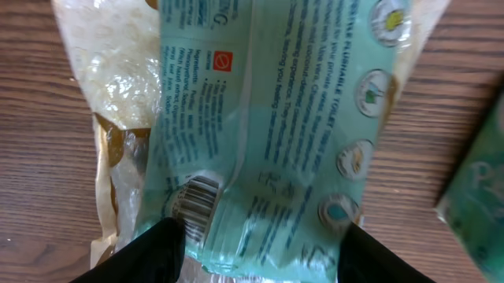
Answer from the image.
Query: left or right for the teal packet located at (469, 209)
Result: right
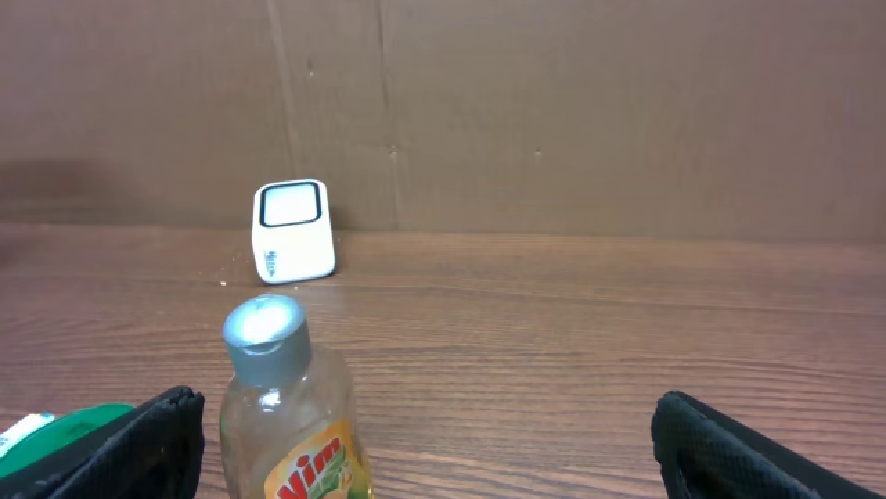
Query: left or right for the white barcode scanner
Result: left
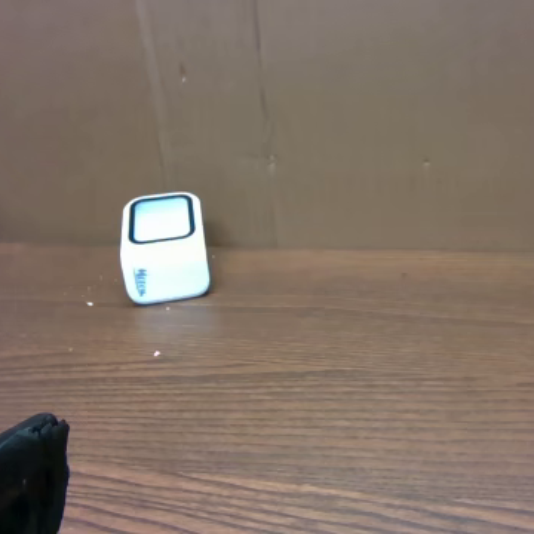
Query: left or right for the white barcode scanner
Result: left
